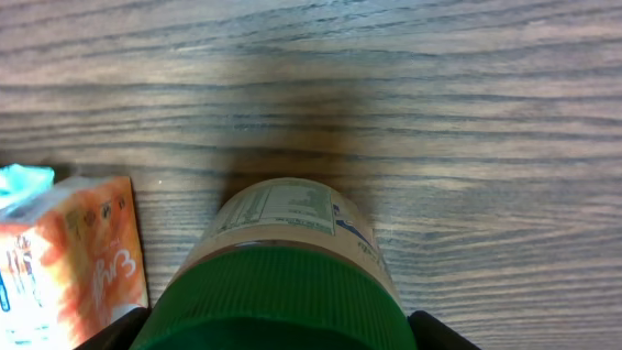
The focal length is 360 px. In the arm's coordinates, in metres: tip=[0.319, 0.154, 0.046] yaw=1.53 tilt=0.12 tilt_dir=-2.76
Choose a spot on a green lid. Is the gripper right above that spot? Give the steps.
Green lid: pixel (278, 284)
Going straight down, the gripper lands at: (290, 241)
Error right in the picture ≈ 0.000 m
Error up in the picture ≈ 0.024 m, ignoring height (the point only appears below the landing spot because of the viewpoint)
Picture right, in the arm's axes = (cos(yaw), sin(yaw)) = (cos(1.53), sin(1.53)) = (0.041, 0.999)
Picture up, in the arm's axes = (-sin(yaw), cos(yaw)) = (-0.999, 0.041)
Move = error right * picture right + error up * picture up = 0.000 * (0.041, 0.999) + 0.024 * (-0.999, 0.041) = (-0.024, 0.001) m
Goal = tip + move = (0.319, 0.154) + (-0.024, 0.001) = (0.295, 0.155) m
Distance to move = sqrt((-0.024)^2 + 0.001^2) = 0.024 m
Lined up (within 0.02 m)? 0.024 >= 0.02, so no
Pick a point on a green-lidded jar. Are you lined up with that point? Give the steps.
Green-lidded jar: pixel (278, 318)
Going straight down, the gripper lands at: (290, 241)
Error right in the picture ≈ 0.001 m
Error up in the picture ≈ 0.023 m, ignoring height (the point only appears below the landing spot because of the viewpoint)
Picture right, in the arm's axes = (cos(yaw), sin(yaw)) = (cos(1.53), sin(1.53)) = (0.041, 0.999)
Picture up, in the arm's axes = (-sin(yaw), cos(yaw)) = (-0.999, 0.041)
Move = error right * picture right + error up * picture up = 0.001 * (0.041, 0.999) + 0.023 * (-0.999, 0.041) = (-0.023, 0.002) m
Goal = tip + move = (0.319, 0.154) + (-0.023, 0.002) = (0.296, 0.156) m
Distance to move = sqrt((-0.023)^2 + 0.002^2) = 0.023 m
Lined up (within 0.02 m)? 0.023 >= 0.02, so no
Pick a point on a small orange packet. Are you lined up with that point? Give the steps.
Small orange packet: pixel (56, 253)
Going straight down, the gripper lands at: (290, 241)
Error right in the picture ≈ -0.064 m
Error up in the picture ≈ 0.016 m, ignoring height (the point only appears below the landing spot because of the viewpoint)
Picture right, in the arm's axes = (cos(yaw), sin(yaw)) = (cos(1.53), sin(1.53)) = (0.041, 0.999)
Picture up, in the arm's axes = (-sin(yaw), cos(yaw)) = (-0.999, 0.041)
Move = error right * picture right + error up * picture up = -0.064 * (0.041, 0.999) + 0.016 * (-0.999, 0.041) = (-0.019, -0.063) m
Goal = tip + move = (0.319, 0.154) + (-0.019, -0.063) = (0.300, 0.091) m
Distance to move = sqrt((-0.019)^2 + (-0.063)^2) = 0.066 m
Lined up (within 0.02 m)? 0.066 >= 0.02, so no
